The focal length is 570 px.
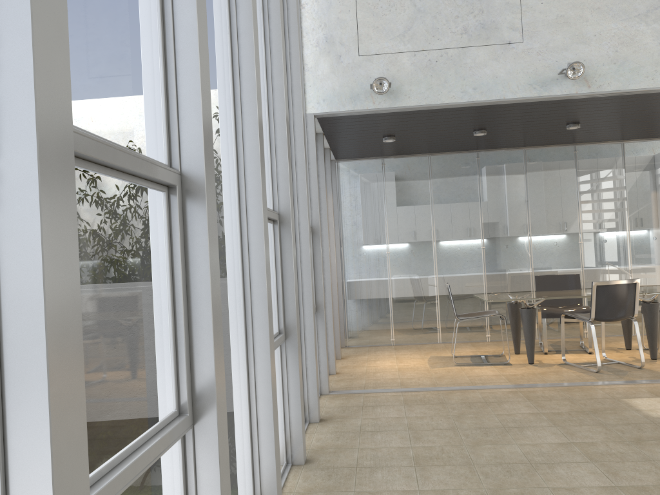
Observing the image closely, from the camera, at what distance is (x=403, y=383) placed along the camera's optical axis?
5.73m

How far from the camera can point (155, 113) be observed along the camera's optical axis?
1.74 meters

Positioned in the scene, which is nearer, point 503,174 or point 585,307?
point 585,307

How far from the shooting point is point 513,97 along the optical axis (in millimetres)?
5341

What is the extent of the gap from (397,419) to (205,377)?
2984 mm

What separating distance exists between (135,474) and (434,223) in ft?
23.2

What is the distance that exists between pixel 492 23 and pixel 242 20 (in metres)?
3.40

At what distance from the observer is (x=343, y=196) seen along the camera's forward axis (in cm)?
825

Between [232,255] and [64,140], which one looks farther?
[232,255]

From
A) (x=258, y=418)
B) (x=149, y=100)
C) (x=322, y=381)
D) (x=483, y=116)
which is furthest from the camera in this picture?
(x=483, y=116)

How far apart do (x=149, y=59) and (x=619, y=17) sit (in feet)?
16.5

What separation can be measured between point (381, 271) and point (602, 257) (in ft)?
10.1

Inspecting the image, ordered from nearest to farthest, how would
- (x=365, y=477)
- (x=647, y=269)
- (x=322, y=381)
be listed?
(x=365, y=477), (x=322, y=381), (x=647, y=269)

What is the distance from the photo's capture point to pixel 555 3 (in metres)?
5.32

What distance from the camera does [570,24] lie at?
17.4ft

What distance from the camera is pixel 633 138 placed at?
7789 mm

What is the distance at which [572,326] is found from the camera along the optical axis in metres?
7.93

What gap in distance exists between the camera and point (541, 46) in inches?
210

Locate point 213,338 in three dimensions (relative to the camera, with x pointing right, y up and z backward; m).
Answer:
(-0.37, -0.29, -1.83)

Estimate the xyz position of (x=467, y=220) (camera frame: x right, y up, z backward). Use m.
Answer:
(1.94, 0.38, -8.07)

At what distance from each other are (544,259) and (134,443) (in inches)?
292

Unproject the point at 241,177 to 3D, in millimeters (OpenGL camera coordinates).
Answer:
(-426, 336, -2748)

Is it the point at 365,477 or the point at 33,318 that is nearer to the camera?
the point at 33,318
